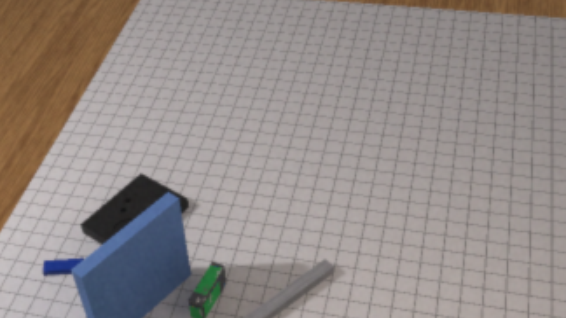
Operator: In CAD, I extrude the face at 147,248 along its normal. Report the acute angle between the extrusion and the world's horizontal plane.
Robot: Approx. 0°
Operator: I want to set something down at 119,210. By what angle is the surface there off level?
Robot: Approx. 3°
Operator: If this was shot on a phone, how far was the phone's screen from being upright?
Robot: Approx. 43°
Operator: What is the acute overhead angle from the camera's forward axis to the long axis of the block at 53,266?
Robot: Approx. 86°
